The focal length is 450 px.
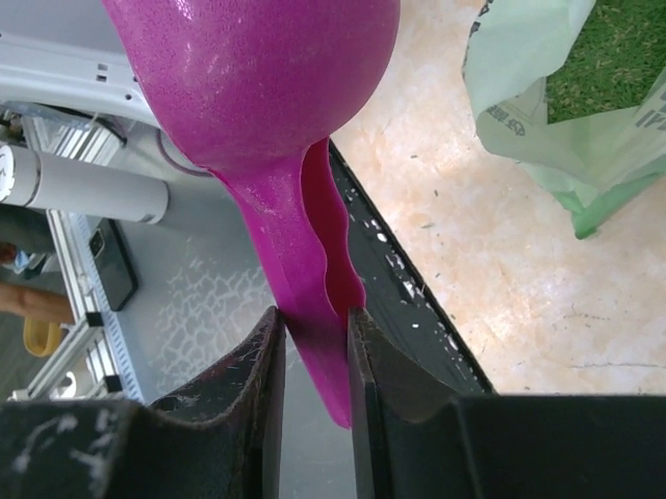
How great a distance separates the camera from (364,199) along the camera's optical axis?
489 millimetres

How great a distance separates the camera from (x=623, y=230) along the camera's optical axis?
1.114 ft

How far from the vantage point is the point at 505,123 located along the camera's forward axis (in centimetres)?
21.6

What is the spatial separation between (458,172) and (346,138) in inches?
5.46

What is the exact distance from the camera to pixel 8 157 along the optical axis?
51.4 centimetres

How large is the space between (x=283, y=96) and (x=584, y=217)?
31.6 cm

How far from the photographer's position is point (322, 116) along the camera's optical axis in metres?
0.103

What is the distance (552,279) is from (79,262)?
78.2 cm

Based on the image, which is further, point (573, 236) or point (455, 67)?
point (455, 67)

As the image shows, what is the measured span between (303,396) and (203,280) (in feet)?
0.726

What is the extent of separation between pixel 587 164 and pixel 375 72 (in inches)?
7.73

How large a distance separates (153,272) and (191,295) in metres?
0.099

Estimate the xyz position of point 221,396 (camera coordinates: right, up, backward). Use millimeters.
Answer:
(-19, -25, -76)

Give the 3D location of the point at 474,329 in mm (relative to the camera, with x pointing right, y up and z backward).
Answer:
(126, -71, -401)

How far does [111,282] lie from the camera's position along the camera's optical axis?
73.4 centimetres

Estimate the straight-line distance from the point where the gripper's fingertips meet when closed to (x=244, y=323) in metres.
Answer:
0.434

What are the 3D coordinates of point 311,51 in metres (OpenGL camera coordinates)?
(-0.004, 0.040, -0.092)

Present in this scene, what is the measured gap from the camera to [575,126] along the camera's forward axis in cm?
28.1

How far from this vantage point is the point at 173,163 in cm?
67.9

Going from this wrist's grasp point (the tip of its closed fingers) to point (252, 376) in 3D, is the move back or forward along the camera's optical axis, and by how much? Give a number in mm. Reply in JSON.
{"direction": "back", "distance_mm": 61}

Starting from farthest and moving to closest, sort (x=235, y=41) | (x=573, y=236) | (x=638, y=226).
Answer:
1. (x=573, y=236)
2. (x=638, y=226)
3. (x=235, y=41)

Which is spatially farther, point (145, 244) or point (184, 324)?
point (145, 244)

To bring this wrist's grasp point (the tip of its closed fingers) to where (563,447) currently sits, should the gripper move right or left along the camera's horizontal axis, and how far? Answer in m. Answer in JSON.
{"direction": "right", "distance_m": 0.020}

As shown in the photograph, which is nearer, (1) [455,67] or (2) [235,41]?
(2) [235,41]

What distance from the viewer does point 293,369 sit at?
51.0cm

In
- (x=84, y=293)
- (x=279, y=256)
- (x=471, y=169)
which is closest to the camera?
(x=279, y=256)

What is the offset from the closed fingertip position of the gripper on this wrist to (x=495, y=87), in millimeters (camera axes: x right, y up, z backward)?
(79, 97, -59)
